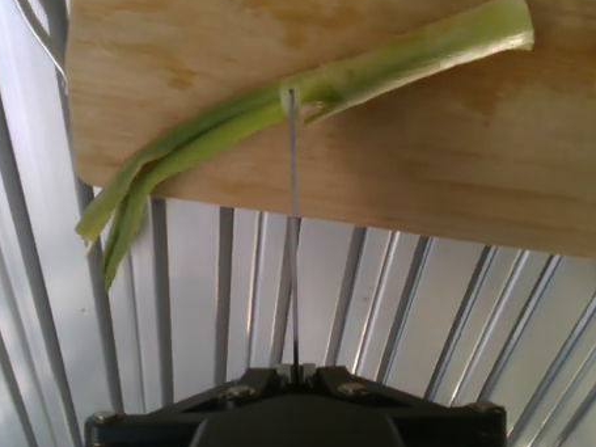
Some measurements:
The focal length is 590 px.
Check which of point (53, 174) and point (204, 81) is farther from the camera.
point (53, 174)
Depth of point (160, 341) from the viewer (centimetres)?
42.0
Which lies at the greater depth: point (595, 96) or point (157, 361)?
point (157, 361)
